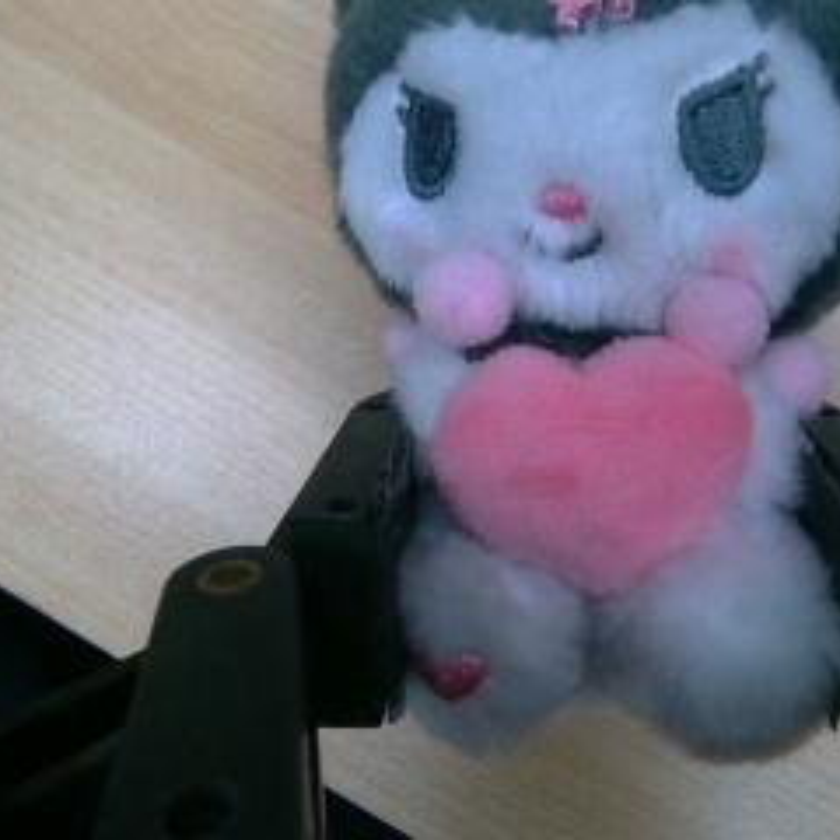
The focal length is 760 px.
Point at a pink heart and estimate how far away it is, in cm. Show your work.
Location: (586, 456)
Endpoints: (463, 386), (723, 508)
Apparent size = √((723 − 463)² + (508 − 386)²) = 287 px
Actual size ≈ 2.7 cm
Distance from the camera = focal length × actual size / apparent size = 760 × 2.7 / 287 = 7.1 cm
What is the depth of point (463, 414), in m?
0.07
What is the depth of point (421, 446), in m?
0.09
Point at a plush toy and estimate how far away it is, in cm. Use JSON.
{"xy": [631, 166], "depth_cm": 6.6}
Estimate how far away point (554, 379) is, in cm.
6.8
